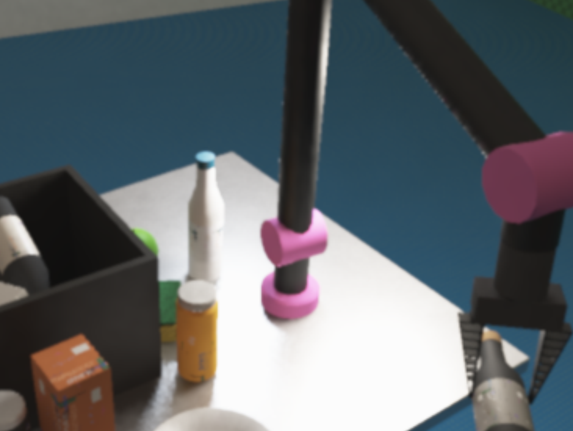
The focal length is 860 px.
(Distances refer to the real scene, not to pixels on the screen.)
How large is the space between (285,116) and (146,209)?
51.7 cm

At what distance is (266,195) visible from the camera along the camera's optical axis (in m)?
1.736

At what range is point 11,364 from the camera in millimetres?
1100

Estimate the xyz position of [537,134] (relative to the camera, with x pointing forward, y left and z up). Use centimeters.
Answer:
(87.7, -24.9, 8.1)

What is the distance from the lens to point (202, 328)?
3.995 feet

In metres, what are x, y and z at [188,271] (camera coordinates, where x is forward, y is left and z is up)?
(1.498, 0.172, -0.099)

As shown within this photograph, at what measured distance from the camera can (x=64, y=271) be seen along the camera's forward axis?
1446 mm

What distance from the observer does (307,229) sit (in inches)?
53.15

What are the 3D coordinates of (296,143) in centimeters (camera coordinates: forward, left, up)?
(125.9, -1.4, 10.6)

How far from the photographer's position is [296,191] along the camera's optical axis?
4.275ft

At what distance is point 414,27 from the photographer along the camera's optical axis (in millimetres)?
958

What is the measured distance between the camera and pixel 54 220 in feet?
4.532

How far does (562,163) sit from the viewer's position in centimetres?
84.8
